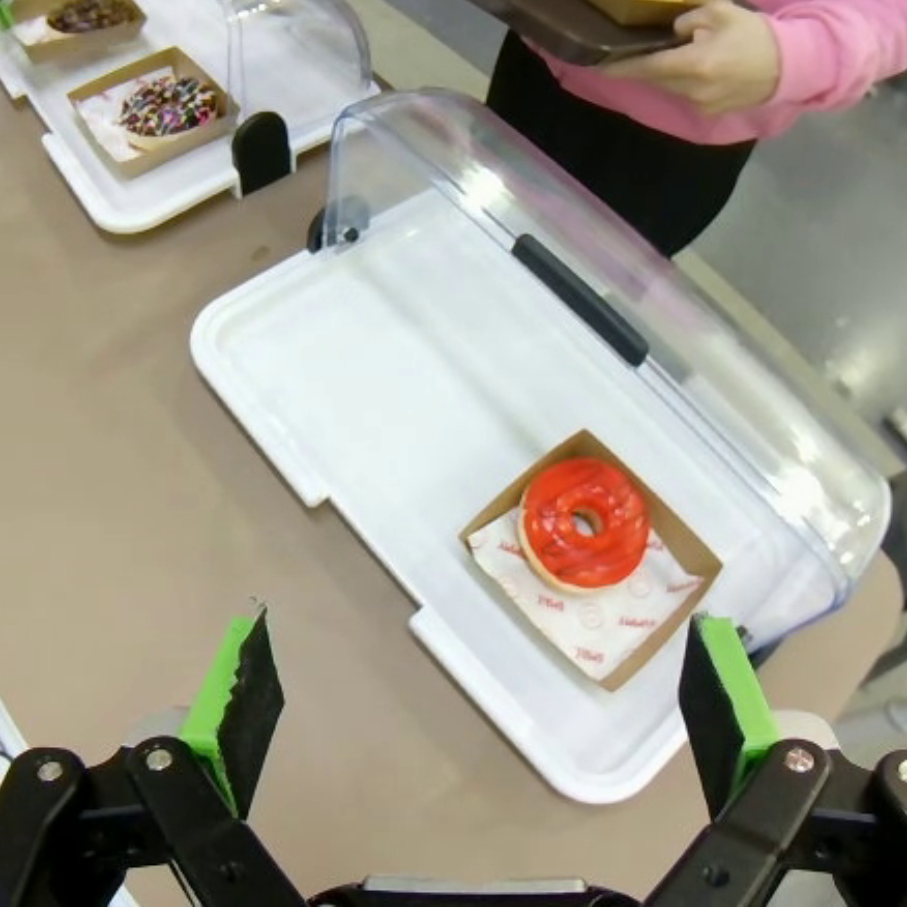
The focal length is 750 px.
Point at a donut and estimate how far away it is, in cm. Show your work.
Pixel: (576, 493)
Opposite edges: (583, 458), (583, 591)
Size in pixels = 591 − 458 = 133 px
Actual size ≈ 9.2 cm
Distance = focal length × actual size / size in pixels = 750 × 9.2 / 133 = 51.9 cm
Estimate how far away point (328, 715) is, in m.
0.445
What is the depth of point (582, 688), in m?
0.470
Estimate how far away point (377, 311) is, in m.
0.585
